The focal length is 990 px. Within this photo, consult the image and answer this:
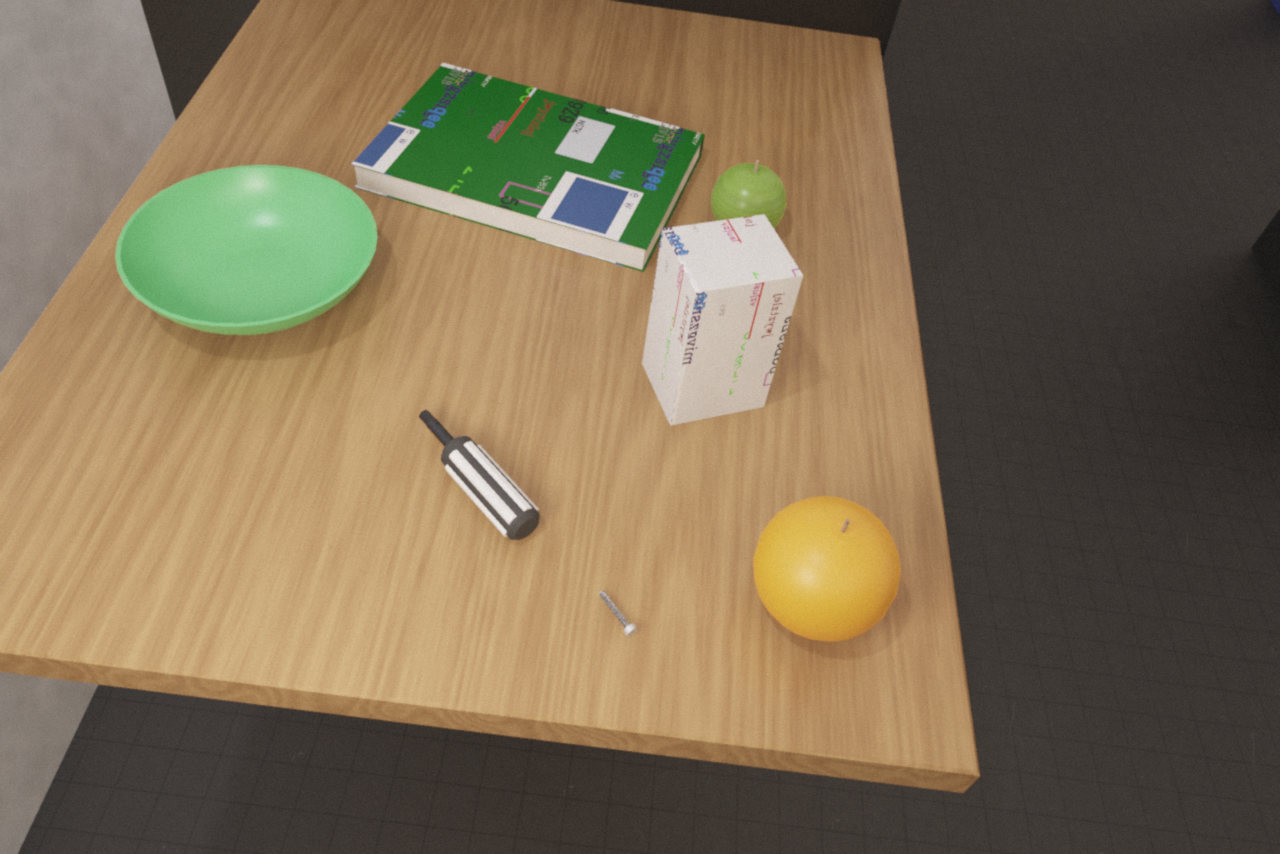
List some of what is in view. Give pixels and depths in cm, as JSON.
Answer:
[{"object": "book", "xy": [533, 165], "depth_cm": 80.9}, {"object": "bowl", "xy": [247, 249], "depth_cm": 73.9}]

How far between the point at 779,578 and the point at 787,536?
23 millimetres

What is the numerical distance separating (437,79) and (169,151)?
0.231m

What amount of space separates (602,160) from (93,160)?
608mm

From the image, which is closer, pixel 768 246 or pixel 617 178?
pixel 768 246

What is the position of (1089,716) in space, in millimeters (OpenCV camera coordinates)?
(606, 390, 1333)

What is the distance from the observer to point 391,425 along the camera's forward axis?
0.651m

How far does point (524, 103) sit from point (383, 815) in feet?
2.687

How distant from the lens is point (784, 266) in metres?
0.604

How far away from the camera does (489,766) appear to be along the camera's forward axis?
120.8 centimetres

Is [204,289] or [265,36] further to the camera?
[265,36]

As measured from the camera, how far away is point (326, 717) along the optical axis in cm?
122.6

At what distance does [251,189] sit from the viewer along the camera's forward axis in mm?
746

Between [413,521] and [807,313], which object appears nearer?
[413,521]

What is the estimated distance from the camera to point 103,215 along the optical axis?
1096 millimetres

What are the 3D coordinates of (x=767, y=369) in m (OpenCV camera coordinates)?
(0.085, -0.039, 0.662)

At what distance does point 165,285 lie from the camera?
69.2 cm

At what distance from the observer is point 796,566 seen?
535mm
